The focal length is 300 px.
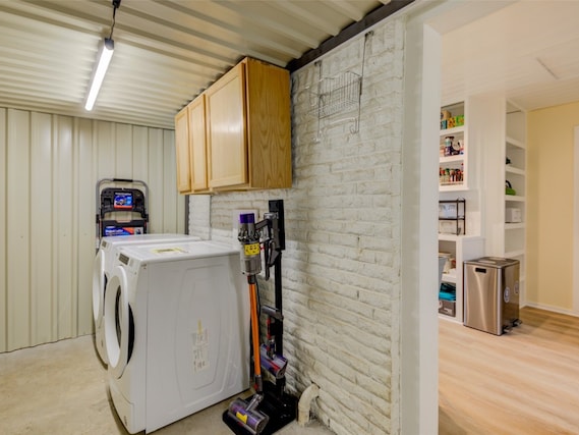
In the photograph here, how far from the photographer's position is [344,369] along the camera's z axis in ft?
6.02

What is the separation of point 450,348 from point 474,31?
282cm

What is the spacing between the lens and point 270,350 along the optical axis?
2187mm

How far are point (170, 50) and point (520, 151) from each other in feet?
15.2

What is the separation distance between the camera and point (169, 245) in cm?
271

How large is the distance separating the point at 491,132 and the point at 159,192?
14.2ft

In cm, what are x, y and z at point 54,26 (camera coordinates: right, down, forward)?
(-137, -111, 179)

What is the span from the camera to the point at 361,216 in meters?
1.75

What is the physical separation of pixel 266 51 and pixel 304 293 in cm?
170

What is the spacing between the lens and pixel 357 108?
1761 mm

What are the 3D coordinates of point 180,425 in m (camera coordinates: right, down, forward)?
(-0.72, 1.37, 2.02)

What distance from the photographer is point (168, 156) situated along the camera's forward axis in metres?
4.02

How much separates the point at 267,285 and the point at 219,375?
761 millimetres

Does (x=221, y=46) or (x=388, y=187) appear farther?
(x=221, y=46)

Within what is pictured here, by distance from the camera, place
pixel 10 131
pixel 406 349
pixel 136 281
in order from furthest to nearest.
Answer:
pixel 10 131, pixel 136 281, pixel 406 349

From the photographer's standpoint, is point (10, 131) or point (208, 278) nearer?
point (208, 278)

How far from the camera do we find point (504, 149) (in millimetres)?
3789

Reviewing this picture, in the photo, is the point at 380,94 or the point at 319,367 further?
the point at 319,367

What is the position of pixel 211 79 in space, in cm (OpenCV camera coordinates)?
(-66, -115, 256)

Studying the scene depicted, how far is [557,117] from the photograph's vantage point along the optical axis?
3986 millimetres

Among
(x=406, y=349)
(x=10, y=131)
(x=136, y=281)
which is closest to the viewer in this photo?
(x=406, y=349)

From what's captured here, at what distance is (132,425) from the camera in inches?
73.4

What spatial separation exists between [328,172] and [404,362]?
1.17 metres
